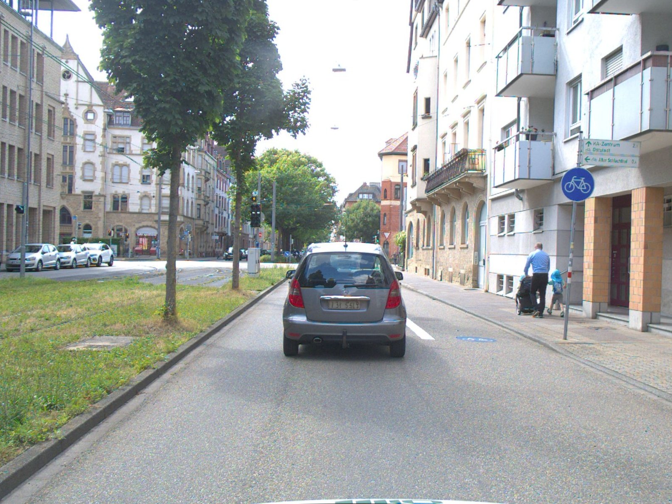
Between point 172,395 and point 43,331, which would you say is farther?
point 43,331

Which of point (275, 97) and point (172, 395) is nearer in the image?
point (172, 395)

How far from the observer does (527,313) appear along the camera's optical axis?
1752cm

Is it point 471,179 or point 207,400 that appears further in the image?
point 471,179

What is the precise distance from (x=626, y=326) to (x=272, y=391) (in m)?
9.65

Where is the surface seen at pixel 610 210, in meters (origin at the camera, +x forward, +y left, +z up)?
(16.22, -6.64, 0.95)

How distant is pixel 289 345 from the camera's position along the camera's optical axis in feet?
30.6

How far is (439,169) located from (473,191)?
9.36m

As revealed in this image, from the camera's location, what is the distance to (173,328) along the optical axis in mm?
11571

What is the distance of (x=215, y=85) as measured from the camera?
12536 mm

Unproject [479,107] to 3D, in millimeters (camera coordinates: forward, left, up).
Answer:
(29018, -6157, 5931)

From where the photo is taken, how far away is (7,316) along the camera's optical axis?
1397cm

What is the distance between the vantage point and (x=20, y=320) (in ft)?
43.5

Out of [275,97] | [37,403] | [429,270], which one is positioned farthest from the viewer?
[429,270]

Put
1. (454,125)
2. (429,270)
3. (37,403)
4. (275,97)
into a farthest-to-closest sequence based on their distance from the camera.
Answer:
(429,270)
(454,125)
(275,97)
(37,403)

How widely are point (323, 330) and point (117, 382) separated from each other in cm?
285

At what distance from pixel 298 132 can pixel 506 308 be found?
26.2 ft

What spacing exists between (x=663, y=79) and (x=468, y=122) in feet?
67.3

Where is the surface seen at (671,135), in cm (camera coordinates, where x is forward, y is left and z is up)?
(1176, -590, 195)

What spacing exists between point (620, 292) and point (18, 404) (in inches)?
651

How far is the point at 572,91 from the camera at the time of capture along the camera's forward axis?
18345 mm

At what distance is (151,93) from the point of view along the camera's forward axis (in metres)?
11.0

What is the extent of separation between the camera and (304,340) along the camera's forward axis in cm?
903
